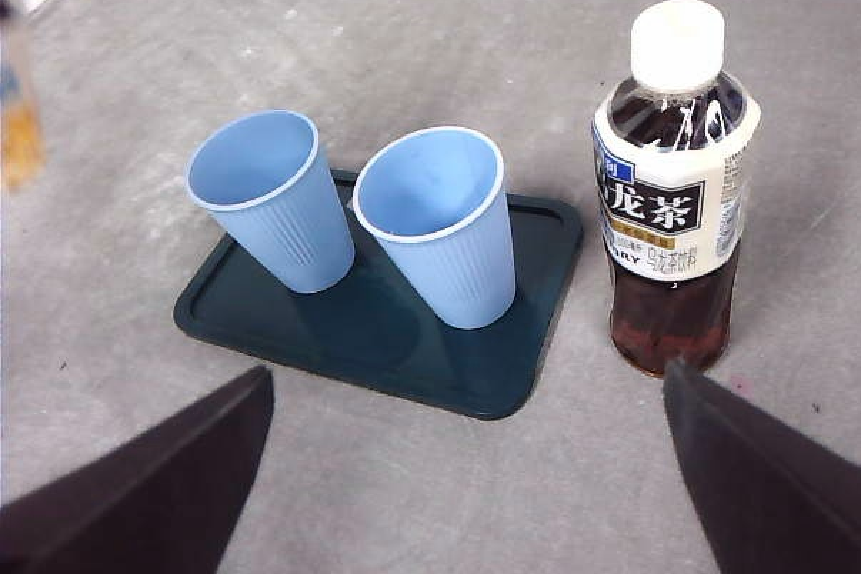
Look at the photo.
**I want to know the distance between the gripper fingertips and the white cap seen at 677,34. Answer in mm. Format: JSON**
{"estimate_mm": 152}

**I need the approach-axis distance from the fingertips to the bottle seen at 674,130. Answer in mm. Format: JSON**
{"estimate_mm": 123}

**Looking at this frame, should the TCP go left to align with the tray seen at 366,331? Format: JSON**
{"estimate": true}

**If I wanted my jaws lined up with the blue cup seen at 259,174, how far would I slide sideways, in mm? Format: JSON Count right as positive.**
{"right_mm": -137}

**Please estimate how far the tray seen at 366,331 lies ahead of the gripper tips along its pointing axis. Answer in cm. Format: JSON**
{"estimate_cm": 26}

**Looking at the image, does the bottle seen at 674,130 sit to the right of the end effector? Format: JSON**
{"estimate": true}

